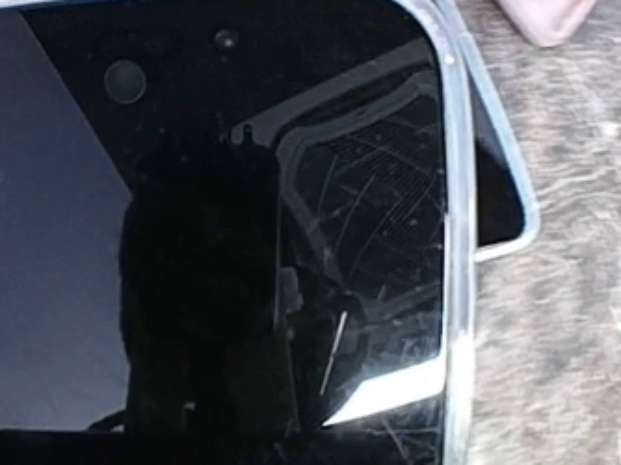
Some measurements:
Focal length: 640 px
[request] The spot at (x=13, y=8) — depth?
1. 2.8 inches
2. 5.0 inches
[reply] 1.
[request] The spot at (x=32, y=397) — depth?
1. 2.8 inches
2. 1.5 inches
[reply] 1.
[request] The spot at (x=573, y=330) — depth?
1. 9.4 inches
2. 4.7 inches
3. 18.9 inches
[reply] 1.
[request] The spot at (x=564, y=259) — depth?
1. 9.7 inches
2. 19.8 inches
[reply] 1.
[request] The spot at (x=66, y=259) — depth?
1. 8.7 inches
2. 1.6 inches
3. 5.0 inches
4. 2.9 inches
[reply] 4.
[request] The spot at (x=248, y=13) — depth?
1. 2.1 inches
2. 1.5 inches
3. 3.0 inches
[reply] 3.
